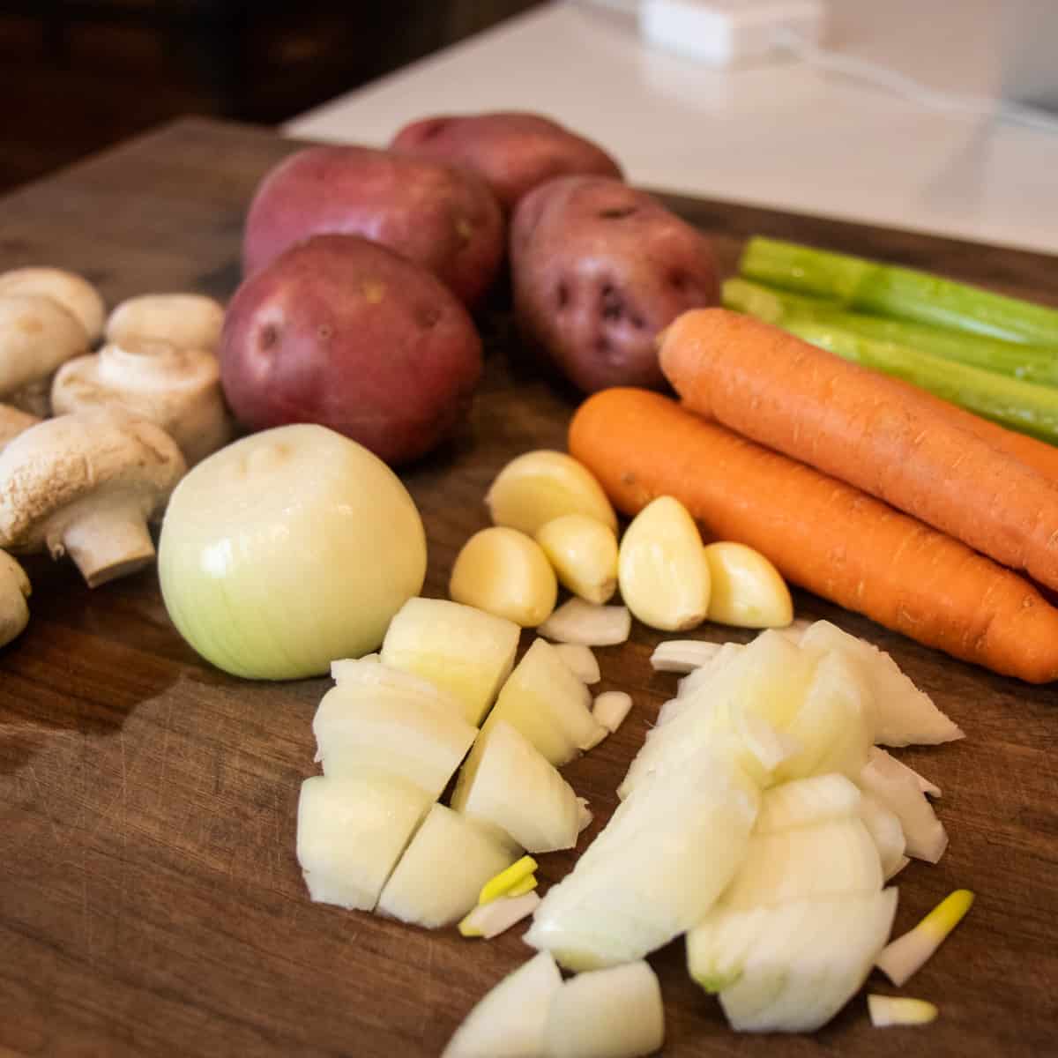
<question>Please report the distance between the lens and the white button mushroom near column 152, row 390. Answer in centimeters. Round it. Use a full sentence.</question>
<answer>In this image, the depth of the white button mushroom near column 152, row 390 is roughly 51 centimeters.</answer>
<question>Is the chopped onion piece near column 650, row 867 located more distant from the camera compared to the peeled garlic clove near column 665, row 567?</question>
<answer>no</answer>
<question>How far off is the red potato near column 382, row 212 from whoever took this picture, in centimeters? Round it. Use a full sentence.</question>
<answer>The red potato near column 382, row 212 appears at a camera distance of 54 centimeters.</answer>
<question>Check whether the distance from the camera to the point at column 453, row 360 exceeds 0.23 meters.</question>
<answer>yes</answer>
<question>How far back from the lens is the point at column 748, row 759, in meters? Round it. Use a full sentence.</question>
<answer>The z-distance from the camera to the point at column 748, row 759 is 0.39 meters.</answer>
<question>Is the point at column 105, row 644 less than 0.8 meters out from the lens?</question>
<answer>yes</answer>
